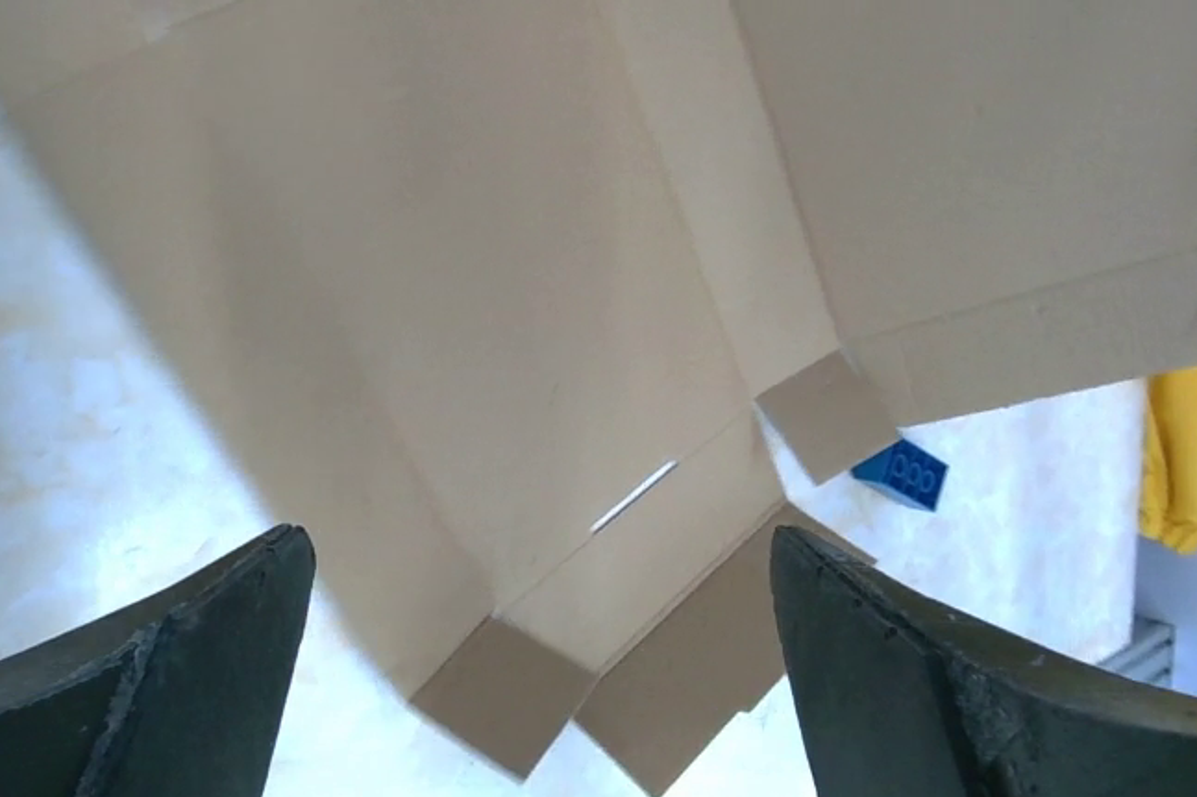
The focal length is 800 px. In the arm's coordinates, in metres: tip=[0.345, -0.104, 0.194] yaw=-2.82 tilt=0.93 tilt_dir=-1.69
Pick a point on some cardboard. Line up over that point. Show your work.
Cardboard: at (505, 239)
Where the gripper would land: (301, 471)
Gap right in the image ~ 0.088 m
Gap up in the image ~ 0.095 m
Image right, in the arm's axes = (cos(yaw), sin(yaw)) = (cos(-2.82), sin(-2.82)) = (-0.949, -0.316)
Image up, in the arm's axes = (-sin(yaw), cos(yaw)) = (0.316, -0.949)
Move = gap right * image right + gap up * image up = 0.088 * (-0.949, -0.316) + 0.095 * (0.316, -0.949) = (-0.053, -0.118) m
Target = tip + move = (0.345, -0.104) + (-0.053, -0.118) = (0.292, -0.222) m
Distance to move = sqrt((-0.053)**2 + (-0.118)**2) = 0.129 m
Lined up before the move (within 0.02 m)? 0.129 >= 0.02, so no
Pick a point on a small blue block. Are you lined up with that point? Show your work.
Small blue block: at (903, 472)
Where the gripper would land: (301, 471)
Gap right in the image ~ 0.363 m
Gap up in the image ~ -0.018 m
Image right, in the arm's axes = (cos(yaw), sin(yaw)) = (cos(-2.82), sin(-2.82)) = (-0.949, -0.316)
Image up, in the arm's axes = (-sin(yaw), cos(yaw)) = (0.316, -0.949)
Move = gap right * image right + gap up * image up = 0.363 * (-0.949, -0.316) + (-0.018) * (0.316, -0.949) = (-0.350, -0.098) m
Target = tip + move = (0.345, -0.104) + (-0.350, -0.098) = (-0.005, -0.202) m
Distance to move = sqrt((-0.350)**2 + (-0.098)**2) = 0.363 m
Lined up (within 0.02 m)? 0.363 >= 0.02, so no
